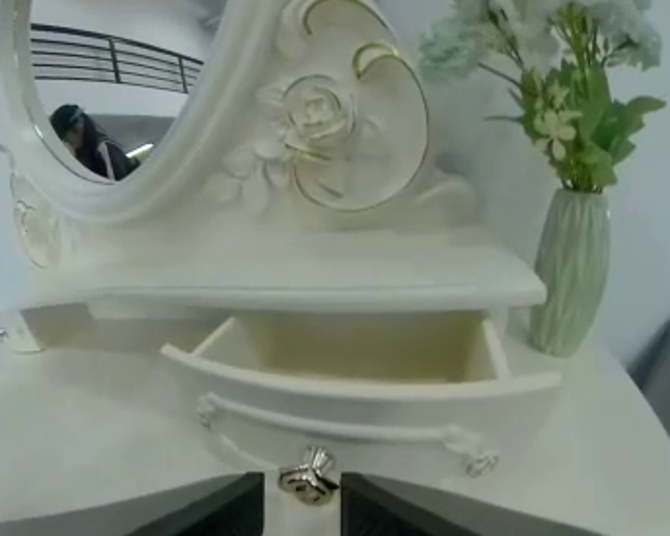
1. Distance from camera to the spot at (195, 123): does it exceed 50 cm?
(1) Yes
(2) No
(2)
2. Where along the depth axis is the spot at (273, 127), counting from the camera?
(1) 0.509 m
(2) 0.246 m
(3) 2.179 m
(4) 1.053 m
(2)
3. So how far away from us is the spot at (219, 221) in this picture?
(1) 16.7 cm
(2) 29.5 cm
(2)
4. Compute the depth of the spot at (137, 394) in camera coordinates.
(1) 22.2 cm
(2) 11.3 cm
(1)
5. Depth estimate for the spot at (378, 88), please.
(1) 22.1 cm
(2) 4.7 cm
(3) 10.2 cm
(1)
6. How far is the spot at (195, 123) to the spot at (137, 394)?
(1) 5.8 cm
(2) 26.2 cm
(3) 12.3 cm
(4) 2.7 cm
(2)
